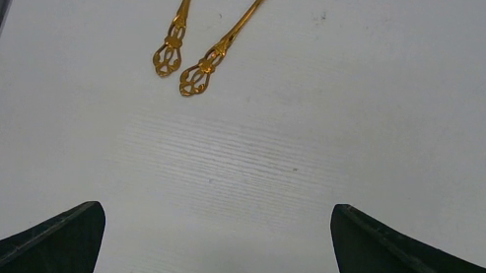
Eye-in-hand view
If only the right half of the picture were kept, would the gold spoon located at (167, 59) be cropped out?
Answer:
yes
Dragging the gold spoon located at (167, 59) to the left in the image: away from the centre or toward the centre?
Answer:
away from the centre
